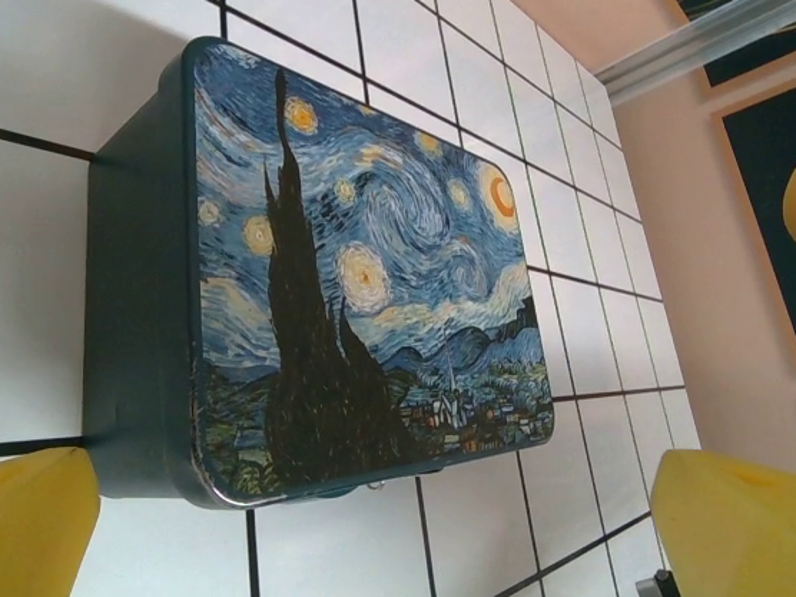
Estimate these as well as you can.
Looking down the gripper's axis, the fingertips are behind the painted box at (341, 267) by 8.7cm.
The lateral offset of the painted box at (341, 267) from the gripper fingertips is 1.0cm to the left.
